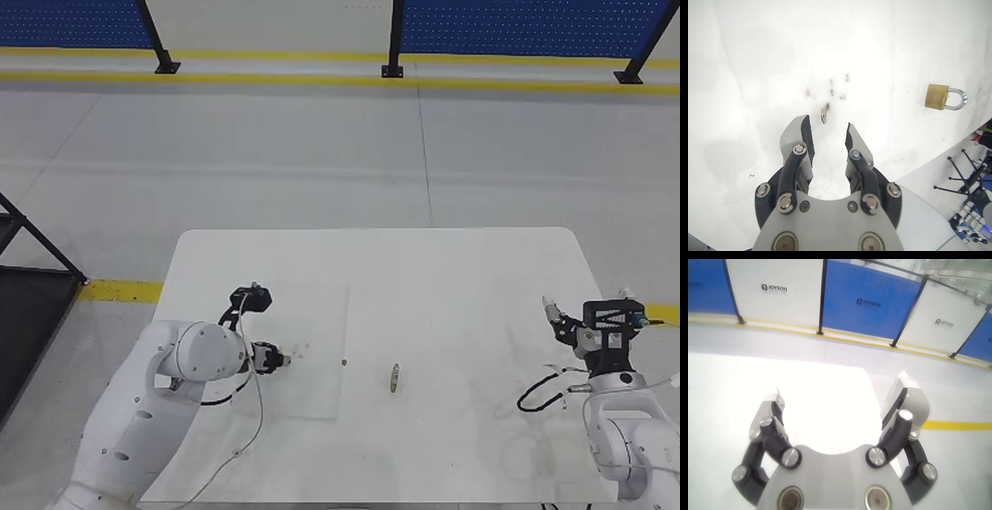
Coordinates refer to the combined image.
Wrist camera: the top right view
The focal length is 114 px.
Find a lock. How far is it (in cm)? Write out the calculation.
Pixel: (937, 97)
Opposite edges: (945, 109), (948, 85)
Apparent size = √((948 − 945)² + (109 − 85)²) = 24 px
True size ≈ 4.1 cm
Depth = focal length × true size / apparent size = 114 × 4.1 / 24 = 19.5 cm
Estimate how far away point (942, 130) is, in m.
0.28
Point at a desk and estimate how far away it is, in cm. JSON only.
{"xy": [759, 59], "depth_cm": 11.5}
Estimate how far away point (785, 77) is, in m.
0.13
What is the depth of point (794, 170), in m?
0.07
